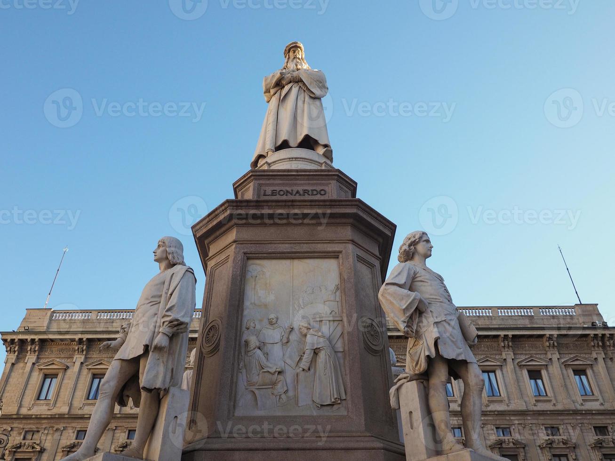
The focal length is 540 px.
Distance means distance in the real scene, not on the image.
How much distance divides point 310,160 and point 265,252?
2949 mm

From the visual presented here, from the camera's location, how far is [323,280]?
7.62 metres

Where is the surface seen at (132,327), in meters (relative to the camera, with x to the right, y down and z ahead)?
(-2.04, 1.13, 6.33)

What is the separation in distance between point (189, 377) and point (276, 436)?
2.45 m

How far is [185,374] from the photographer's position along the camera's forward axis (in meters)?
8.09

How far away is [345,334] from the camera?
23.1ft

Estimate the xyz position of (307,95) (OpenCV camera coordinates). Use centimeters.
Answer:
(1, -289, 1162)

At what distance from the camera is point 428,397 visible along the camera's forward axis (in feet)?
19.4

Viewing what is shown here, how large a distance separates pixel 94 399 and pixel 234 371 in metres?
28.6

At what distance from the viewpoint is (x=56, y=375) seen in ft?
107

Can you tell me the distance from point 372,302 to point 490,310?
29.9 metres

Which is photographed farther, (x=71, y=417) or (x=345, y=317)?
(x=71, y=417)

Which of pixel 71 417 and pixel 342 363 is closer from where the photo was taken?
pixel 342 363

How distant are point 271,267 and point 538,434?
2780 centimetres

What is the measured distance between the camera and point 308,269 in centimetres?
773

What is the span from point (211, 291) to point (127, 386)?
2.14 m

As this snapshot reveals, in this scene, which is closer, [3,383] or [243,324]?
[243,324]

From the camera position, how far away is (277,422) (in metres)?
6.34

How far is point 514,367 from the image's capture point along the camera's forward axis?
32.2 meters

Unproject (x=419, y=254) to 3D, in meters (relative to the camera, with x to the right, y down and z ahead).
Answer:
(1.45, 0.31, 7.04)

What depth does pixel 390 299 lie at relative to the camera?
6246 mm

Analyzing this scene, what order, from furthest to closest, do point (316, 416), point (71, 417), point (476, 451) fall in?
point (71, 417) → point (316, 416) → point (476, 451)

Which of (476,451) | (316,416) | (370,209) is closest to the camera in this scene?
(476,451)
